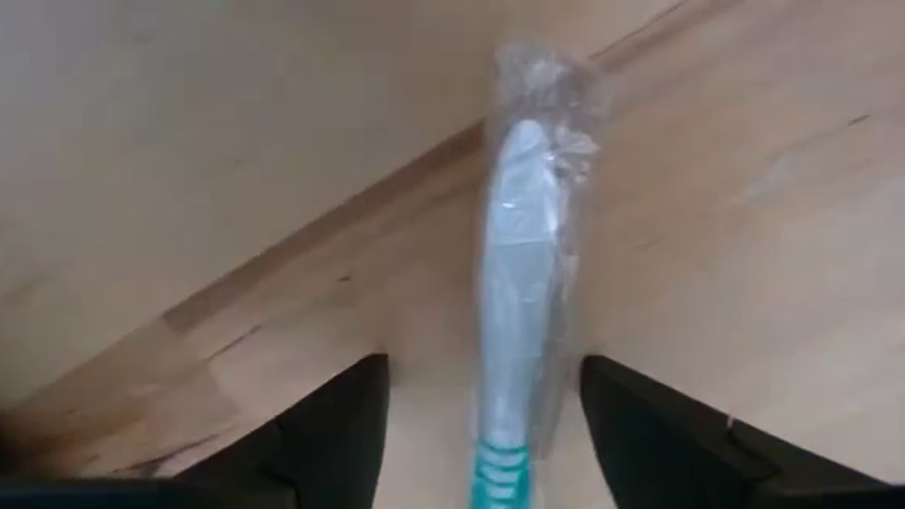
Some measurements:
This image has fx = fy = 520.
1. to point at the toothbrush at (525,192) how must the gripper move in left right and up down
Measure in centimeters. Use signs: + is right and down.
[0.5, -4.1]
